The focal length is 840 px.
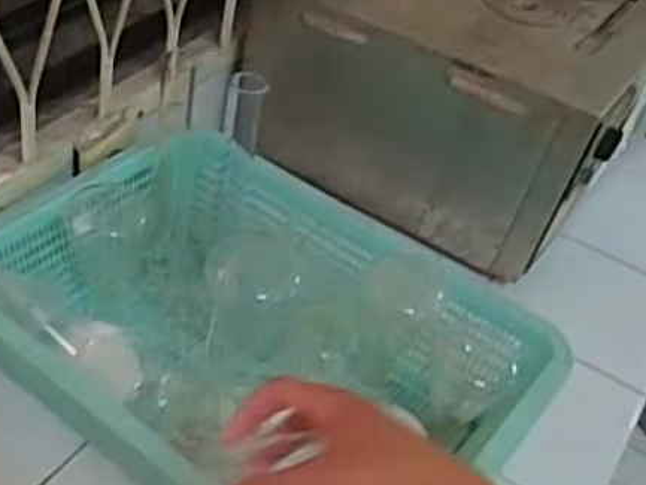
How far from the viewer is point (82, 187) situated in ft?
2.639

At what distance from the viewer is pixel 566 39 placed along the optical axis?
99.8 cm

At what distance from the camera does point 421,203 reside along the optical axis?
1007mm

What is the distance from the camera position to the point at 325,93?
1.009 meters

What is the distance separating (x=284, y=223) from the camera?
0.808m

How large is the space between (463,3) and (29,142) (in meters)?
0.526

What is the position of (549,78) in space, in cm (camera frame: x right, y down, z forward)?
(22.5, -16.6, 92.5)

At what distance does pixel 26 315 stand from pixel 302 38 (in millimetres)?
479

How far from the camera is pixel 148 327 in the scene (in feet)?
2.716

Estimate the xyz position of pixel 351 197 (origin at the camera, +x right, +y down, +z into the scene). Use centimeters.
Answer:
(2.8, -5.3, 105.8)

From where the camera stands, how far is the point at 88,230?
778 millimetres

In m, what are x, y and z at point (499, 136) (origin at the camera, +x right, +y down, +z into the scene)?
(0.177, -0.108, 0.926)

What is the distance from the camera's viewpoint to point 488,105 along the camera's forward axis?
3.010ft

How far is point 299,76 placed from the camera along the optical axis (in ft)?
3.331
